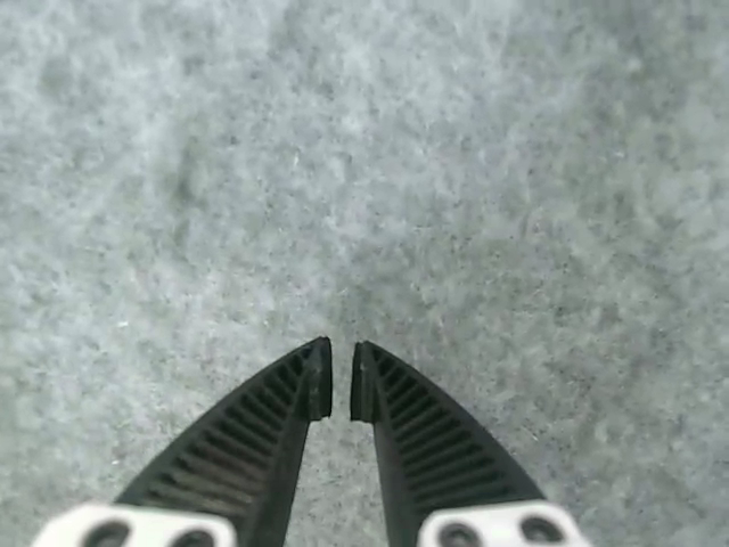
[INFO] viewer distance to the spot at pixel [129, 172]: 0.123 m
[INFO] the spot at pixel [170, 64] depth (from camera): 0.120 m
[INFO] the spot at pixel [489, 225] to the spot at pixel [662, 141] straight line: 0.049 m
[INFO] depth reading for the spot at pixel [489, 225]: 0.132 m
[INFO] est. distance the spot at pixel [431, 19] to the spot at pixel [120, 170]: 0.083 m
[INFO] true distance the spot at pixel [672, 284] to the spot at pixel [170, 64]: 0.139 m
